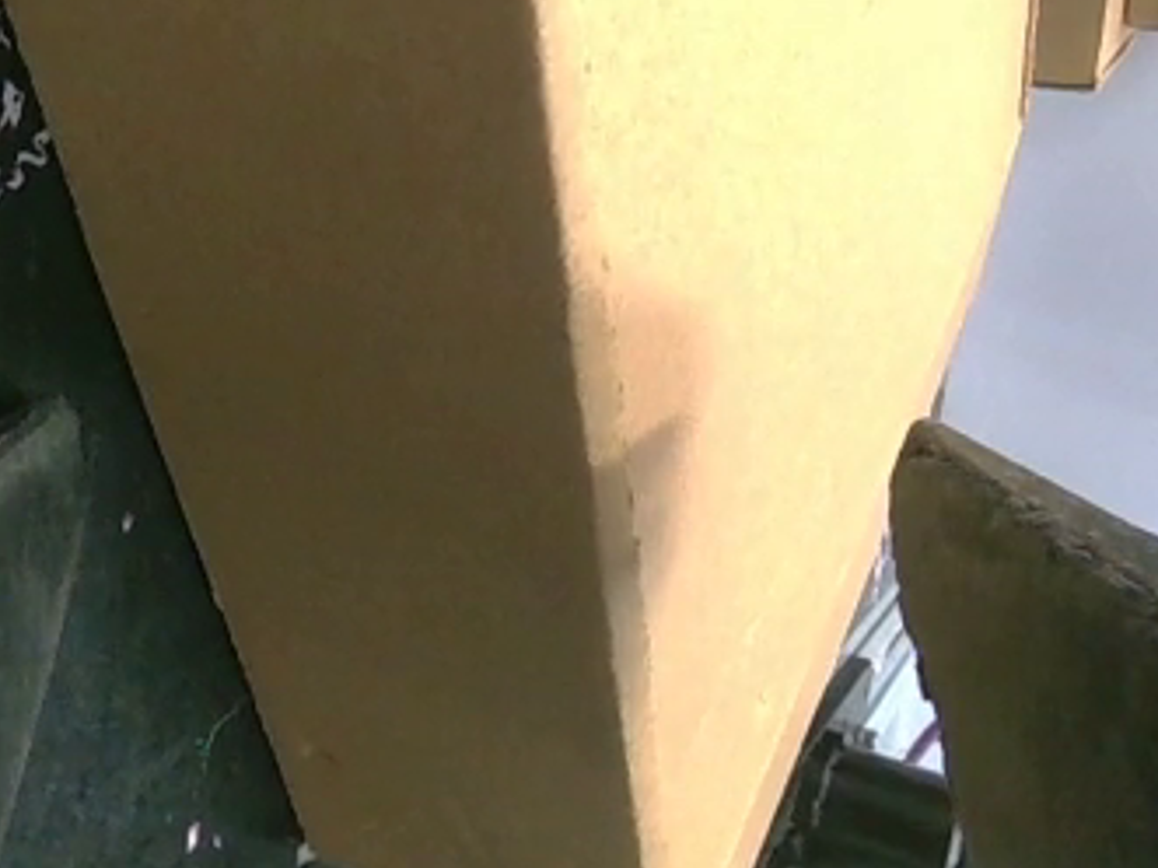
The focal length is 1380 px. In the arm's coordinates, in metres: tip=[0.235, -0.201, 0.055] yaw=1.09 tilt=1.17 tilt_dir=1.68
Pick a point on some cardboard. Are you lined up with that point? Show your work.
Cardboard: pixel (523, 22)
Spot straight below the gripper: (475, 450)
Gap right in the image ≈ -0.024 m, after correcting for the viewing angle (in raw pixels, the point is right of the landing spot)
Gap up in the image ≈ 0.051 m
Image right, in the arm's axes = (cos(yaw), sin(yaw)) = (cos(1.09), sin(1.09)) = (0.462, 0.887)
Image up, in the arm's axes = (-sin(yaw), cos(yaw)) = (-0.887, 0.462)
Move = gap right · image right + gap up · image up = -0.024 · (0.462, 0.887) + 0.051 · (-0.887, 0.462) = (-0.056, 0.002) m
Target = tip + move = (0.235, -0.201) + (-0.056, 0.002) = (0.179, -0.199) m
Length of the move = √((-0.056)² + 0.002²) = 0.056 m
Lined up (within 0.02 m)? 0.056 ≥ 0.02, so no
